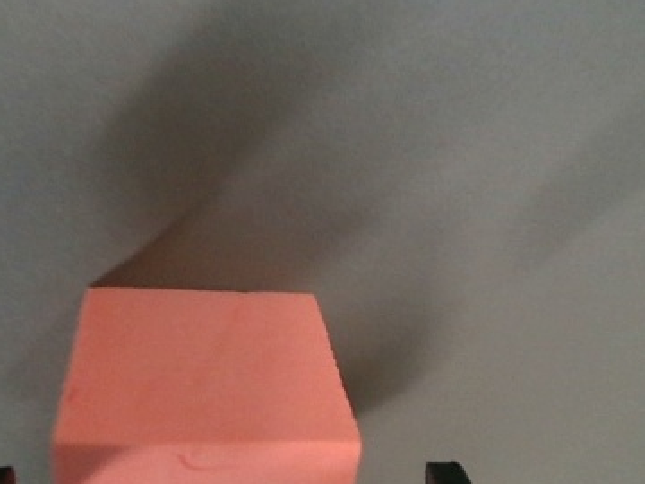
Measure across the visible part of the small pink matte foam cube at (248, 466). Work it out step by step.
Real span ≈ 6.1 cm
Edges: (54, 466), (357, 466)
Span in pixels = 357 − 54 = 303 px
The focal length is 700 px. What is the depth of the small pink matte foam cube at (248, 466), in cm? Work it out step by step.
Depth = focal length × real span ÷ span in pixels = 700 × 6.1 ÷ 303 = 14.1 cm
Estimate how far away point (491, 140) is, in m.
0.17
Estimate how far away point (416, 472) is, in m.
0.22
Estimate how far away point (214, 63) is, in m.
0.16
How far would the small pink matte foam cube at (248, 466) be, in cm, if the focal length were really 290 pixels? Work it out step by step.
Depth = focal length × real span ÷ span in pixels = 290 × 6.1 ÷ 303 = 5.8 cm
